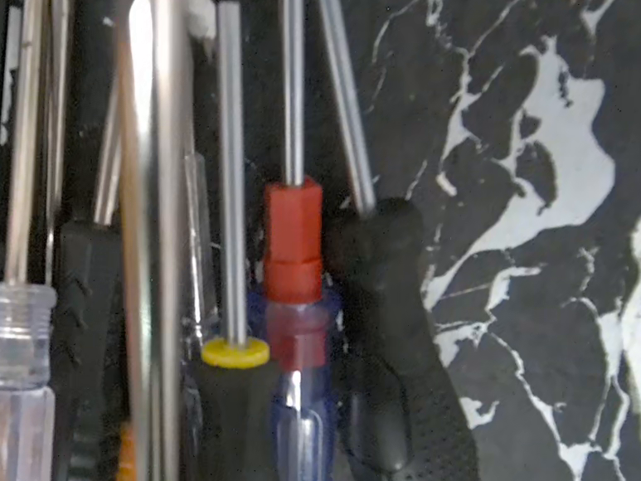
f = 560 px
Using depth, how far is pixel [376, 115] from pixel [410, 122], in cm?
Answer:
I get 0.8 centimeters.
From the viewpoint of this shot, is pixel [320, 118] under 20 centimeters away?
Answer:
Yes
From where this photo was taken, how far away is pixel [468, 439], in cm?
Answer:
It's about 13.3 centimeters away.
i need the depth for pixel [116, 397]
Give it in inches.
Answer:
About 4.2 inches from the camera.
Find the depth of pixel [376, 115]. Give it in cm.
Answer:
Looks like 13.3 centimeters.
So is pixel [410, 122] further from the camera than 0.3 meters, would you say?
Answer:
No
